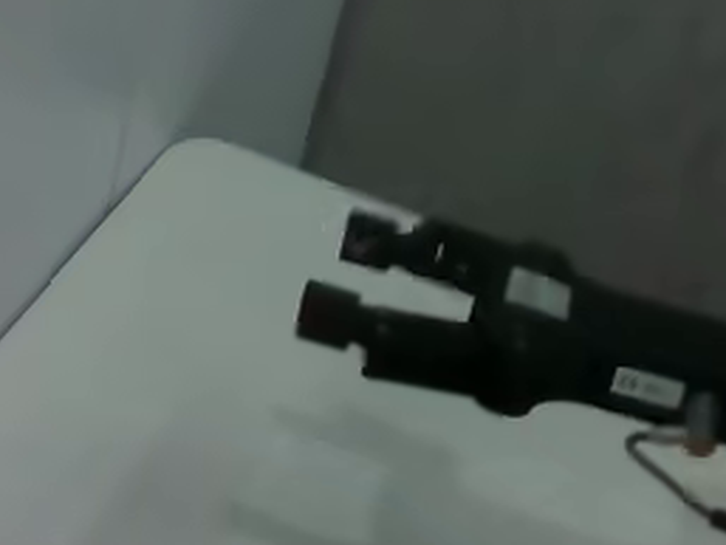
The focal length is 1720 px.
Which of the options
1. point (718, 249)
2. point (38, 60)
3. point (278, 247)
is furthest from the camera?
point (718, 249)

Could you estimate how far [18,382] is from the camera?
66.9 centimetres

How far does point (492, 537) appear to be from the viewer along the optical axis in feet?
2.200

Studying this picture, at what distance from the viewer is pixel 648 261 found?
3.902ft

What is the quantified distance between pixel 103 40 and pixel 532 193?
0.554 m

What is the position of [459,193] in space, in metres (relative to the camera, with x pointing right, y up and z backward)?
(0.066, 0.055, -1.193)

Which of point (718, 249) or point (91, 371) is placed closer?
point (91, 371)

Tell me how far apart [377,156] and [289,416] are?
0.517 metres

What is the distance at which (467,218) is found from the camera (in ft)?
3.949

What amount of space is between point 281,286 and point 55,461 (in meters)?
0.155

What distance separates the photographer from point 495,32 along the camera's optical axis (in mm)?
1115

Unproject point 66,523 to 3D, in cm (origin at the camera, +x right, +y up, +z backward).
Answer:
(-10.7, -9.1, -62.1)

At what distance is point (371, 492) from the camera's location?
672 millimetres

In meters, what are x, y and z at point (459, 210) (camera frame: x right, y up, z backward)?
(0.066, 0.043, -1.203)

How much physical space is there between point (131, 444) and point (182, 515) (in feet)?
0.127

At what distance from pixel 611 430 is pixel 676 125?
0.431 metres

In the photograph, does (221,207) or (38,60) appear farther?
(221,207)

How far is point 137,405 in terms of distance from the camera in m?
0.677

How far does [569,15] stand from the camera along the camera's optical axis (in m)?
1.096

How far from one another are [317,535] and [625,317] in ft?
0.559

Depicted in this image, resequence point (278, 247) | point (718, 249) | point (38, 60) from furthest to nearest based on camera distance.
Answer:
1. point (718, 249)
2. point (278, 247)
3. point (38, 60)

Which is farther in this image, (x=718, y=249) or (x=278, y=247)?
(x=718, y=249)

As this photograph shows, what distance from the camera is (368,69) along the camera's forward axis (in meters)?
1.152
